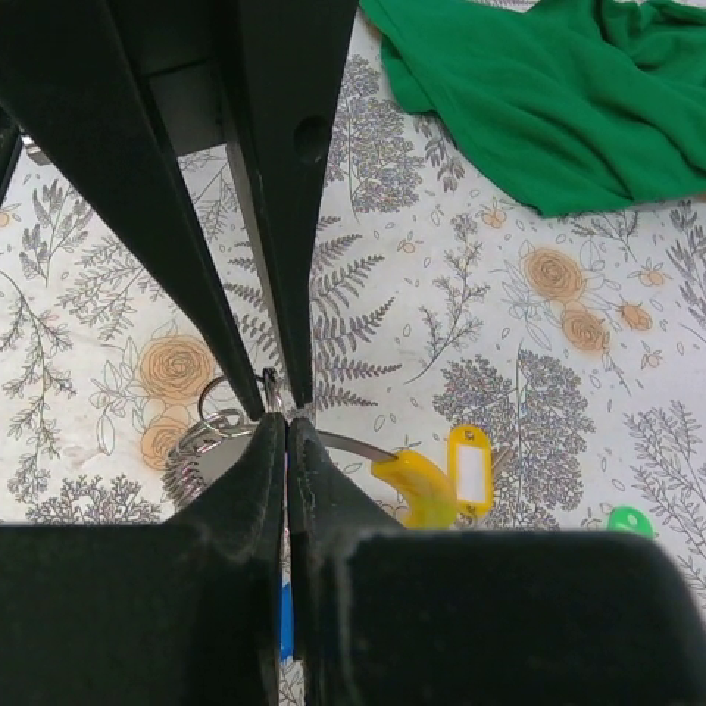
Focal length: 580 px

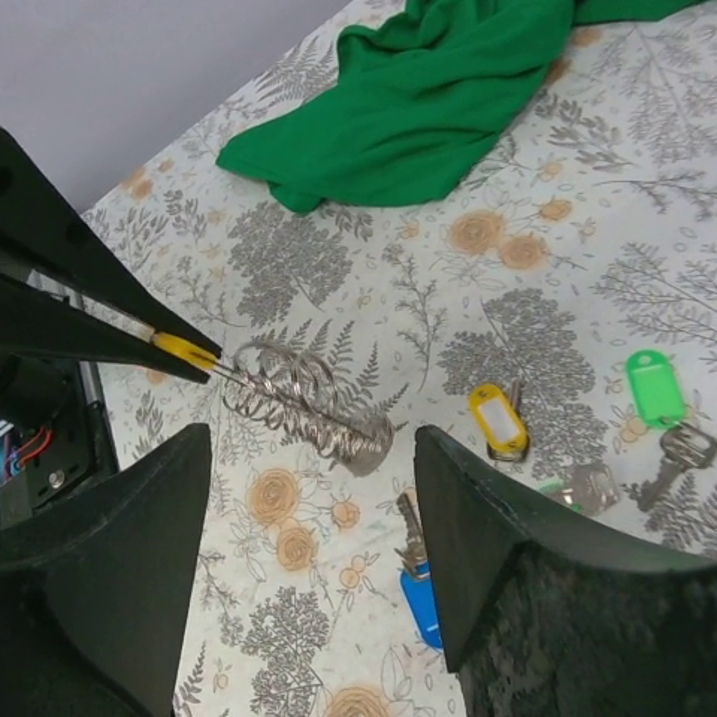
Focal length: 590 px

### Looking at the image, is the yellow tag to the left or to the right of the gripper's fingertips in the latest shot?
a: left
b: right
a: left

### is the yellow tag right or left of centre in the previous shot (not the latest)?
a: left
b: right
b: right

